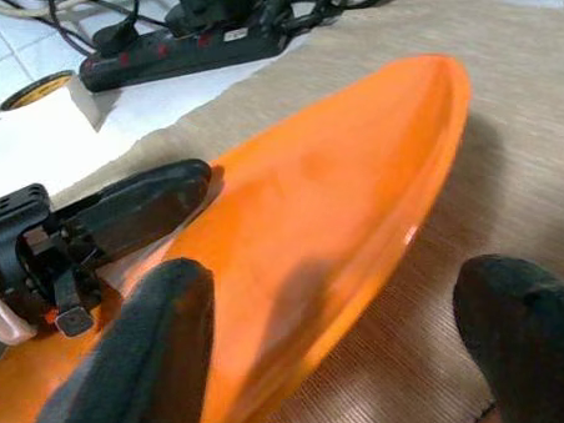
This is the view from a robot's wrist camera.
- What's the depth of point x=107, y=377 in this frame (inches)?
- around 2.4 in
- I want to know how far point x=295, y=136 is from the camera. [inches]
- around 10.1 in
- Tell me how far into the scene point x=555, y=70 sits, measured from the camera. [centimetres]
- around 27.4 cm
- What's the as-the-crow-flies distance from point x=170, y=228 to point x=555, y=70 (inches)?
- around 9.1 in
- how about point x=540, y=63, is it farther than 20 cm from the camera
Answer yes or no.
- yes
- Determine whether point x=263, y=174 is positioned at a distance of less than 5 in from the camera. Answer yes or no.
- no
